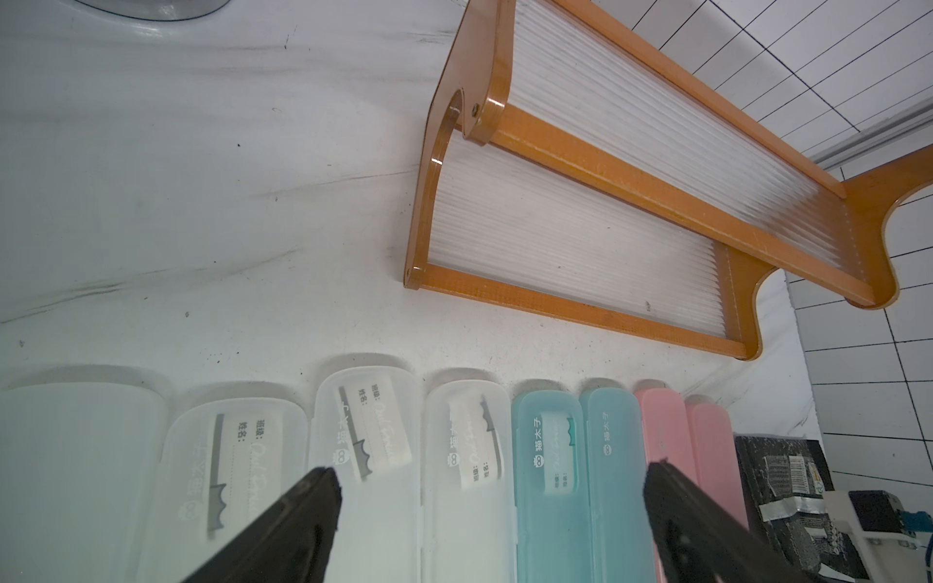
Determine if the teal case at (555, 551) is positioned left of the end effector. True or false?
False

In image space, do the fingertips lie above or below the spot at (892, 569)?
Above

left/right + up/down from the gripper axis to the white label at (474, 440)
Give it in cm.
Left: 0.3 centimetres; down: 14.6 centimetres

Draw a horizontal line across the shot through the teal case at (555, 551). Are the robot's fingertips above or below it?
Above

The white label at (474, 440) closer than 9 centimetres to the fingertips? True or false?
False

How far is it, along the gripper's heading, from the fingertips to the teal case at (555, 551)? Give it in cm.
About 9.4 centimetres

